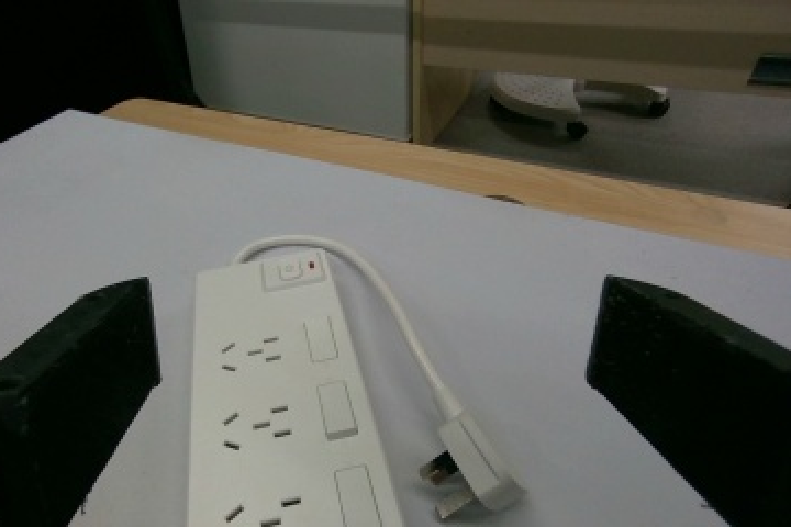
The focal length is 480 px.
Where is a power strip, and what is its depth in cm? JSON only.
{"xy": [288, 466], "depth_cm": 20.4}
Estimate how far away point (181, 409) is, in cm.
26.0
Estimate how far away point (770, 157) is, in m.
1.458
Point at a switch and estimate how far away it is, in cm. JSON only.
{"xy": [341, 427], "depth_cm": 21.3}
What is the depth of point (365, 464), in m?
0.202
